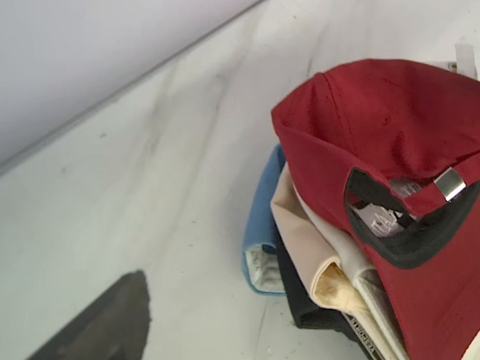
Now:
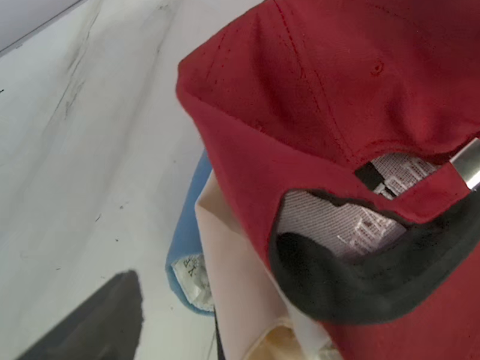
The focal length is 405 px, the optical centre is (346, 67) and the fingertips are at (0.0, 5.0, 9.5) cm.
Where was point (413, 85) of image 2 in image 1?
[409, 132]
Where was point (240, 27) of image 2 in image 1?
[304, 90]
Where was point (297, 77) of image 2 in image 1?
[335, 123]
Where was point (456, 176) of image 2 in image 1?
[438, 192]
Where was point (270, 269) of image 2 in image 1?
[330, 224]
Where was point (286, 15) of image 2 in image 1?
[330, 83]
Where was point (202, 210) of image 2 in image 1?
[273, 204]
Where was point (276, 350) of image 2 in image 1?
[331, 280]
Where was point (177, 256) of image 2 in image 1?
[249, 244]
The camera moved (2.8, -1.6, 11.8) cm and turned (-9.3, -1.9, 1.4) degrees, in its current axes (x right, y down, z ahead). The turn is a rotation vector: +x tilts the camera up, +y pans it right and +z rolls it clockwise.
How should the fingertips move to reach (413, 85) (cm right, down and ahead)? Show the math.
In image 1: (409, 132)
Lens distortion: small, but non-square pixels can throw off triangulation
Estimated depth ≈ 22.3 cm
Right of the camera = (x - centre x) * depth / focal length = (413 - 346) * 22.3 / 405 = 3.7 cm
Down from the camera = (y - centre y) * depth / focal length = (85 - 67) * 22.3 / 405 = 1.0 cm
From the fingertips = (right, down, depth) - fingertips = (3.7, 1.0, 22.3) - (0.0, 5.0, 9.5) = (3.7, -4.0, 12.8) cm
Would the fingertips close on that exact spot? no
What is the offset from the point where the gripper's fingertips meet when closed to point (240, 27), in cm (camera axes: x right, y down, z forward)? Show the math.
In image 1: (304, 90)
Lens distortion: small
Corrected for the turn = (304, 90) rotated by (9.3, 1.9, -1.4) degrees = (317, 25)
Disparity in x = 317 - 240 = 77 px
Pixels from centre = 317 - 346 = -29 px
Depth = (focal length * move right - pixels from centre * move ahead) / disparity = (405 * 2.8 - (-29) * 11.8) / 77 = (1134 - (-342.2)) / 77 = 1476.2 / 77 = 19.2 cm
Right of the camera = (x - centre x) * depth / focal length = (240 - 346) * 19.2 / 405 = -5.0 cm
Down from the camera = (y - centre y) * depth / focal length = (27 - 67) * 19.2 / 405 = -1.9 cm
From the fingertips = (right, down, depth) - fingertips = (-5.0, -1.9, 19.2) - (0.0, 5.0, 9.5) = (-5.0, -6.9, 9.7) cm
Would the fingertips close on that exact spot? no
